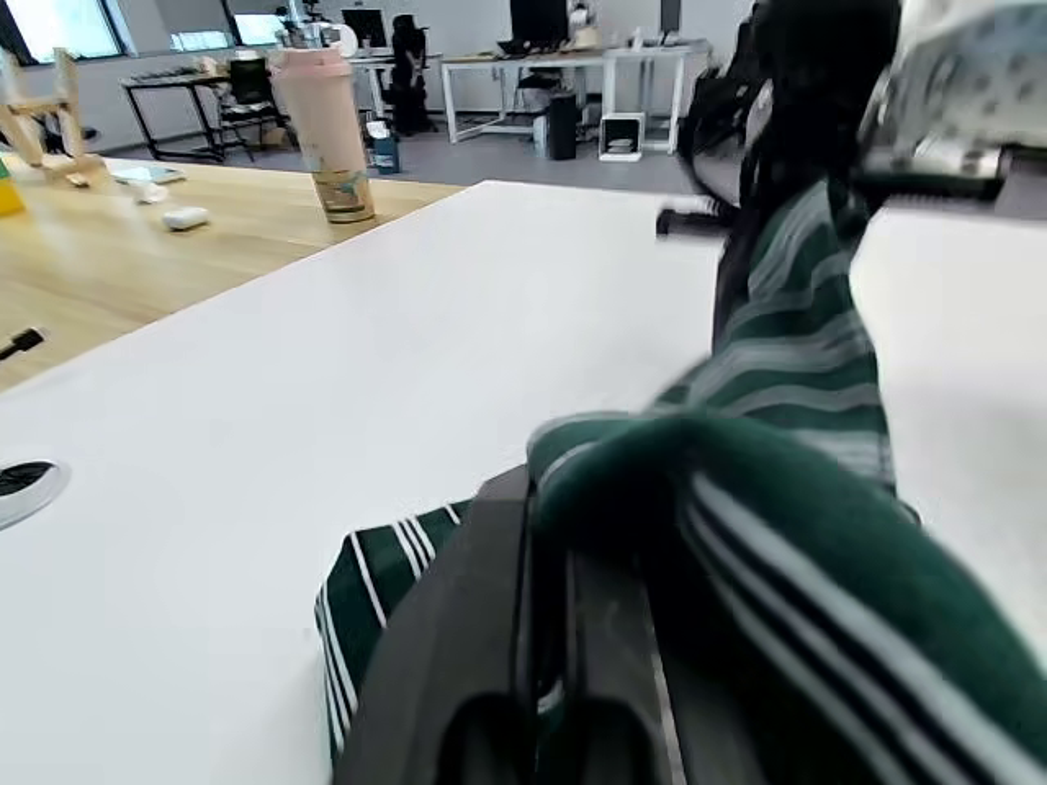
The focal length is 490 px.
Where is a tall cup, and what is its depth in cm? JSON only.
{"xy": [323, 113], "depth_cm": 56.6}
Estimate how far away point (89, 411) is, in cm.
30.9
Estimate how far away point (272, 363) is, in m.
0.349
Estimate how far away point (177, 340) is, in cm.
37.6
